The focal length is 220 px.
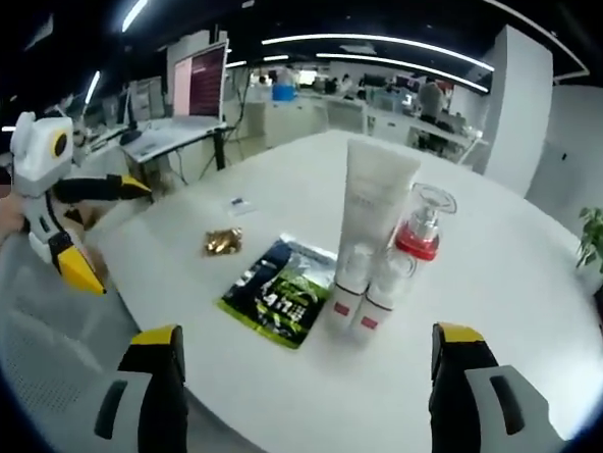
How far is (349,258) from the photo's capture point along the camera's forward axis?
0.550 feet

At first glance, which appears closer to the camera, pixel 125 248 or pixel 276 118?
pixel 125 248

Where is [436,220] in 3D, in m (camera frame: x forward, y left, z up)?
(0.143, -0.103, 0.005)

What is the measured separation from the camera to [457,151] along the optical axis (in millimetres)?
2512

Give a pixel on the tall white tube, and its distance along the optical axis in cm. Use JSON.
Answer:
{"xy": [370, 213], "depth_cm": 17.2}

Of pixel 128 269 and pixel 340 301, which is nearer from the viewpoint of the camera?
pixel 340 301

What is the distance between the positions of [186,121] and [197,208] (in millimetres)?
367

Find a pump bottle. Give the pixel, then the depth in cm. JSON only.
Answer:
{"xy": [423, 228], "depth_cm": 15.0}

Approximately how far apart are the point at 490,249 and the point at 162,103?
580.0cm

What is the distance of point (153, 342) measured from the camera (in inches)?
2.79

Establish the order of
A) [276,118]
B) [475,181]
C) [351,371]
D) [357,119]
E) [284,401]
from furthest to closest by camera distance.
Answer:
[276,118] → [357,119] → [475,181] → [351,371] → [284,401]

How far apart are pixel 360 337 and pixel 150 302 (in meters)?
0.274

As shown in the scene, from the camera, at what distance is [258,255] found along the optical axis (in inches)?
12.57

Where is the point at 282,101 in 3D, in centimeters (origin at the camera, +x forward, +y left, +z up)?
(264.7, 27.2, 173.9)

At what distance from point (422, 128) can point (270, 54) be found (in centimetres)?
441.9

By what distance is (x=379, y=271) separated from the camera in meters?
0.152

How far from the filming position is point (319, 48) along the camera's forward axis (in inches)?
159.58

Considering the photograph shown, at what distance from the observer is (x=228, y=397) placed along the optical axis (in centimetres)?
15.4

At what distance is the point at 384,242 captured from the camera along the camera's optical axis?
0.170m
